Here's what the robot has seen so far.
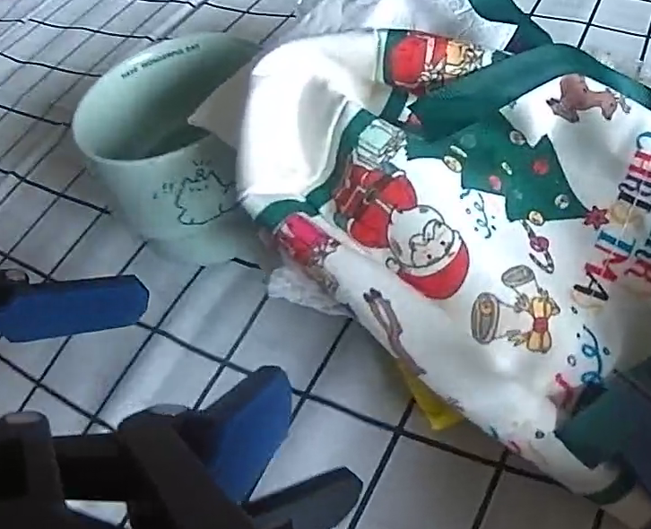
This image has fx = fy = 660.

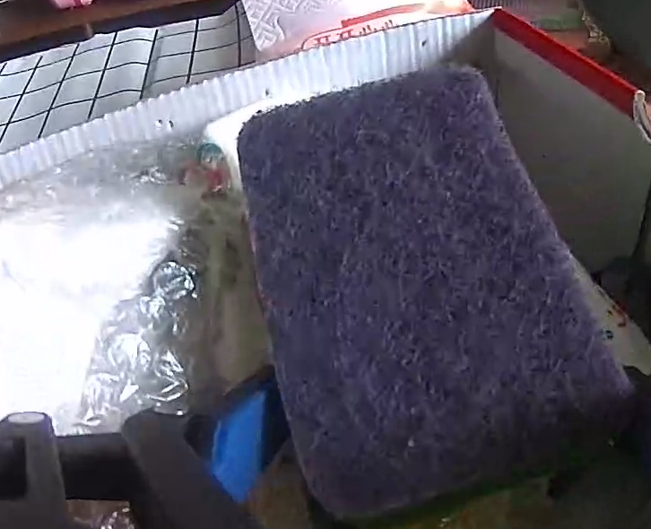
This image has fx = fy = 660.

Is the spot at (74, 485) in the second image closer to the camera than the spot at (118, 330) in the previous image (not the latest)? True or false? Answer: True
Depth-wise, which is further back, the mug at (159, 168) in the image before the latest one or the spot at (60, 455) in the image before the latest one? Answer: mug at (159, 168) in the image before the latest one
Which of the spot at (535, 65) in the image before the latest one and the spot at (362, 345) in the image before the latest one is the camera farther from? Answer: spot at (362, 345) in the image before the latest one
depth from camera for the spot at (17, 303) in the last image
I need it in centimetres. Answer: 13.8
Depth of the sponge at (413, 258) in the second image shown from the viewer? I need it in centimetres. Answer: 14.4
